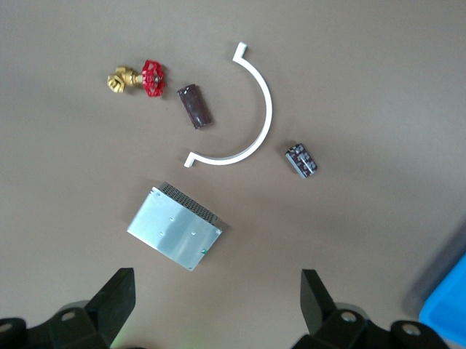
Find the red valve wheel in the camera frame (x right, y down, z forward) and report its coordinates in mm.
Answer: (-114, -145, 389)
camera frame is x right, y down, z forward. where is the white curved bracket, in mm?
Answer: (4, -166, 392)
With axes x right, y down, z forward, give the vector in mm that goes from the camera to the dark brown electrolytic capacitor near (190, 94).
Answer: (-65, -120, 409)
